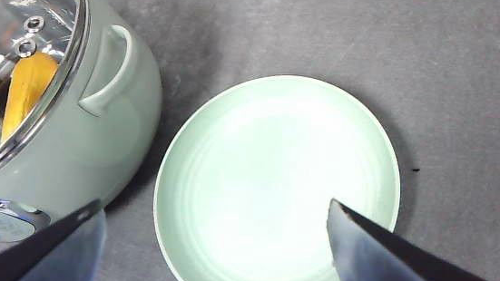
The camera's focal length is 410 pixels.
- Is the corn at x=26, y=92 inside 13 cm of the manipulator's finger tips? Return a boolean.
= False
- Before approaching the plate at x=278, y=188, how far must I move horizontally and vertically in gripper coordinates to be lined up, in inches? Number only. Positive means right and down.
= 2, 4
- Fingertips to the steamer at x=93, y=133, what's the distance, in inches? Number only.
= 9
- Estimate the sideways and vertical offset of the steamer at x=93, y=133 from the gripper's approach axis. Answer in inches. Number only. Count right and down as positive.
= -4, 2
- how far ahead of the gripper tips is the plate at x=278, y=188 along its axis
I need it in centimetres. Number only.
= 19
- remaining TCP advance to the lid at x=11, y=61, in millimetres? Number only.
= 328
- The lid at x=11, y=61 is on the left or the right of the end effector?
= left
